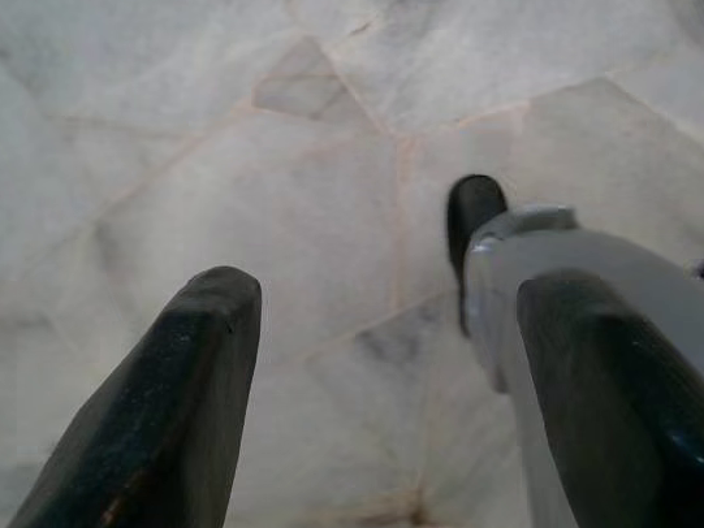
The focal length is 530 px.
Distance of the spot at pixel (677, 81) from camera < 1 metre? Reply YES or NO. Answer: YES.
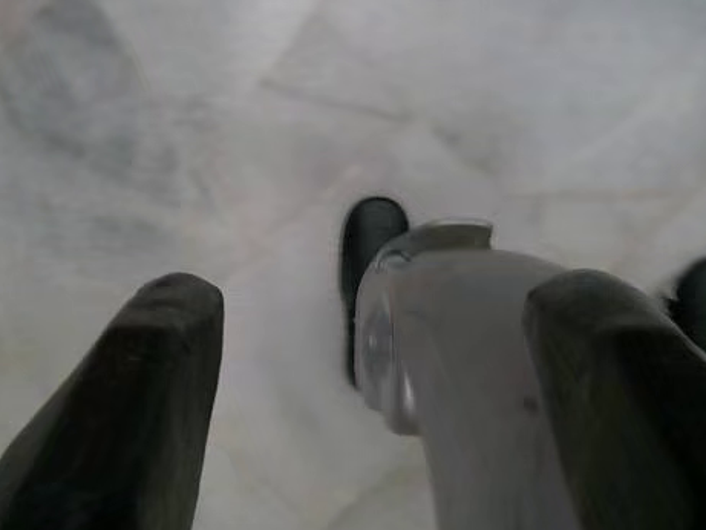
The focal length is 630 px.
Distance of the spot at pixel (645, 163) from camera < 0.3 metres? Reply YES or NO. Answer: NO.
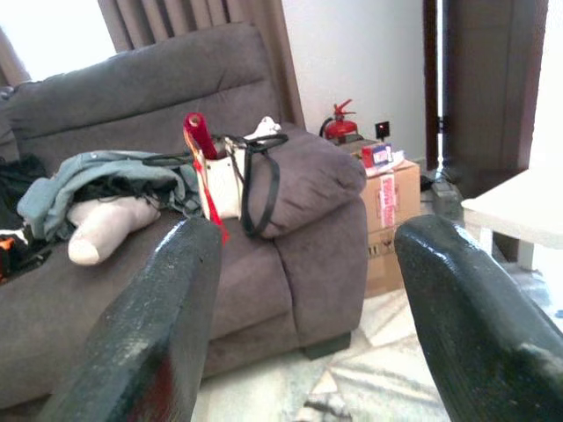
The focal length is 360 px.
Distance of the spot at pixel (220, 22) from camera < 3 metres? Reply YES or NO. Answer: YES.
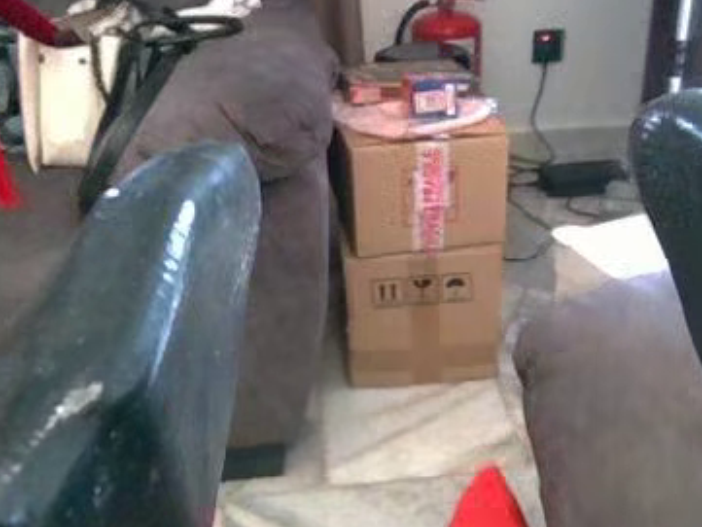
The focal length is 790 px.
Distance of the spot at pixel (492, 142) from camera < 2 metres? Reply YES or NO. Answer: YES.
